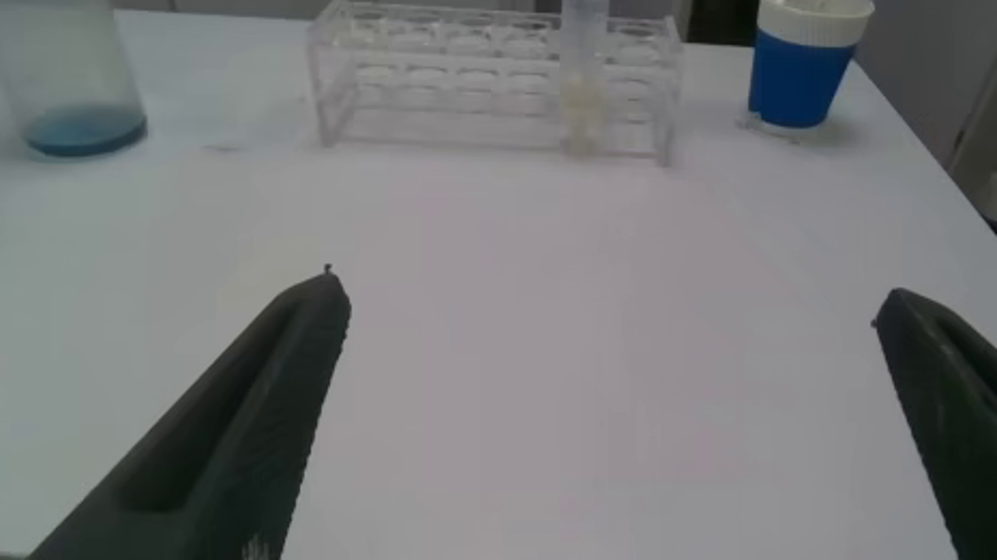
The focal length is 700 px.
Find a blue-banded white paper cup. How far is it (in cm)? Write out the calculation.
Location: (813, 16)
Edge pixels: (756, 50), (850, 59)
Apparent size = sqrt((850 - 756)**2 + (59 - 50)**2) = 94 px
Real size ~ 6.4 cm
Depth = focal length * real size / apparent size = 700 * 6.4 / 94 = 47.7 cm
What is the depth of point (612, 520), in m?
0.261
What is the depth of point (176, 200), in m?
0.415
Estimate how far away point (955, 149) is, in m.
1.548
